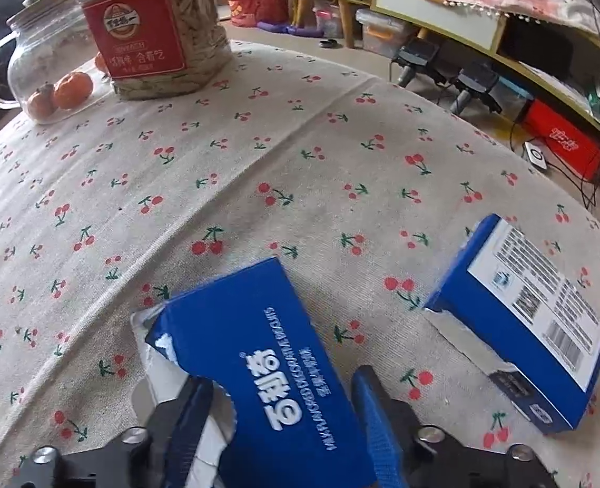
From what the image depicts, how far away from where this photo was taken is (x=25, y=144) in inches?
7.46

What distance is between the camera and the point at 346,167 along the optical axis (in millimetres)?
158

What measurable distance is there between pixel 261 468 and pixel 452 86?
1005 millimetres

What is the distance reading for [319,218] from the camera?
0.141m

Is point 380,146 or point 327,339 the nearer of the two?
point 327,339

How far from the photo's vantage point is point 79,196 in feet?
0.485

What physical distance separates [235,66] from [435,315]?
218mm

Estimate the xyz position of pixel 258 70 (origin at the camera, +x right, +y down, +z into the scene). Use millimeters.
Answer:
(-28, -128, 212)

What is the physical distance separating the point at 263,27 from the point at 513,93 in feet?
2.986

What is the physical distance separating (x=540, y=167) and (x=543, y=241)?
2.453ft

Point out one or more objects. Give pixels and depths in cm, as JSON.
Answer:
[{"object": "torn blue biscuit box", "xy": [261, 342], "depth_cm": 9.9}, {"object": "cherry-print tablecloth", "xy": [229, 173], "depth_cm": 15.2}]

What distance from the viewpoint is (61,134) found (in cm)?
18.8

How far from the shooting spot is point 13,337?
0.102 metres

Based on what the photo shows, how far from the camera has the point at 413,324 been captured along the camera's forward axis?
11.5cm

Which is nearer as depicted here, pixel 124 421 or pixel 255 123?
pixel 124 421

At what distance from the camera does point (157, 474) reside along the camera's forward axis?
0.180ft

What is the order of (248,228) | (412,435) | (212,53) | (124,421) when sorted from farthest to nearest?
1. (212,53)
2. (248,228)
3. (124,421)
4. (412,435)

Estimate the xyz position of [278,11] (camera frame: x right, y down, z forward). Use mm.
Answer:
(-70, -941, 1058)
